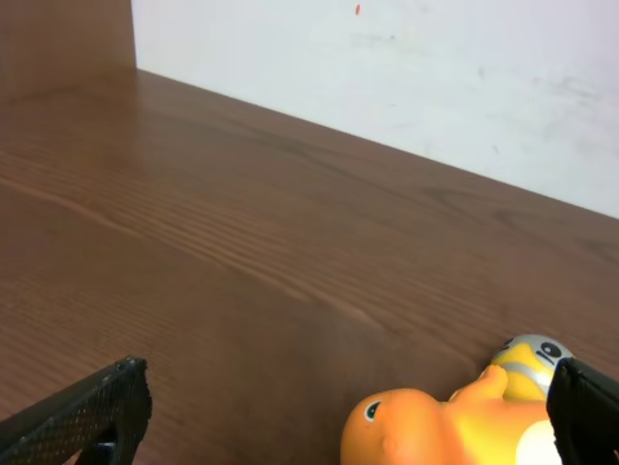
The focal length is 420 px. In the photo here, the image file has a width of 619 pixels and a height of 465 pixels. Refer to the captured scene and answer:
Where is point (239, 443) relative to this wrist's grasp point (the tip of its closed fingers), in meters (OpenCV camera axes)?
(-0.047, 0.089, 0.152)

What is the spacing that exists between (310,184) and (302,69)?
0.219 meters

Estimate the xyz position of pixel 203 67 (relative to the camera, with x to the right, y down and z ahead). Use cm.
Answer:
(-17.0, -26.5, 68.8)

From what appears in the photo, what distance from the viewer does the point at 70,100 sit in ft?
1.961

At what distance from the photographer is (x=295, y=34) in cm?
60.1

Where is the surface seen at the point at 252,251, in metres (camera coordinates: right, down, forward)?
(-0.052, 0.017, 0.390)

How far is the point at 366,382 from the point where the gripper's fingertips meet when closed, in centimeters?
21.1

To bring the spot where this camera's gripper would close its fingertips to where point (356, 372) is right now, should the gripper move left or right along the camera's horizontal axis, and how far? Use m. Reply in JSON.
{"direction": "right", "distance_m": 0.027}

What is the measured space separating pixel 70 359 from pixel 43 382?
19 mm

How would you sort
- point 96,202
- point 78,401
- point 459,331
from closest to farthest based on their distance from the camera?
point 78,401, point 459,331, point 96,202

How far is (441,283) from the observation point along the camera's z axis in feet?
1.269

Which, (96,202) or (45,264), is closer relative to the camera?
(45,264)

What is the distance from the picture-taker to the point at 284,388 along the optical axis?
0.280 m

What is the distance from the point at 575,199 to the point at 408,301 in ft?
1.182

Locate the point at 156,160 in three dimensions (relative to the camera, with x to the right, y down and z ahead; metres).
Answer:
(-0.174, -0.082, 0.495)

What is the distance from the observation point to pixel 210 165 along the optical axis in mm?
505

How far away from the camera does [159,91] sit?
667mm

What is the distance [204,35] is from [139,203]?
1.185ft

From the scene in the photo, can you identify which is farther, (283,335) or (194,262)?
(194,262)

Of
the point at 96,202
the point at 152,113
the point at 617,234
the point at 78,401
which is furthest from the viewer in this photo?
the point at 152,113

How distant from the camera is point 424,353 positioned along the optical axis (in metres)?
0.318

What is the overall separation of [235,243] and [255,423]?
176 mm

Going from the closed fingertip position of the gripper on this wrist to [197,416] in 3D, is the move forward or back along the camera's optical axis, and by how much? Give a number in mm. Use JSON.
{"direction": "forward", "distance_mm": 163}

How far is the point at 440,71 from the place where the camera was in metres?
0.545

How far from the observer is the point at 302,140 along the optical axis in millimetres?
598

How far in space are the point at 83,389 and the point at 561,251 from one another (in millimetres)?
505

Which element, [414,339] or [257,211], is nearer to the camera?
[414,339]
